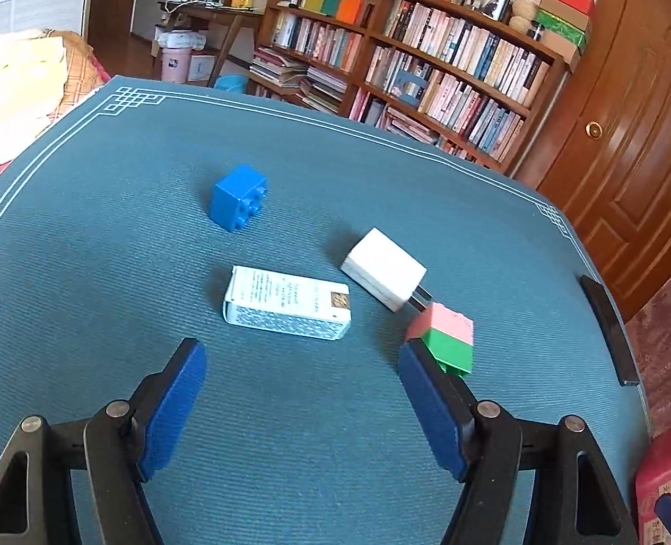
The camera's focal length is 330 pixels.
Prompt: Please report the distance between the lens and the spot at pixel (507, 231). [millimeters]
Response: 360 mm

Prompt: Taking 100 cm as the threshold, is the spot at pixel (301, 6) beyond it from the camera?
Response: yes

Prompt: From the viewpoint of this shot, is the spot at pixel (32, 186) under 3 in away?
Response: no

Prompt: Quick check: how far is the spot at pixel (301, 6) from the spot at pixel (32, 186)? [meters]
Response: 1.892 m

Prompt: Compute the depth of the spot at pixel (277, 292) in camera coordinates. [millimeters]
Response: 164 mm

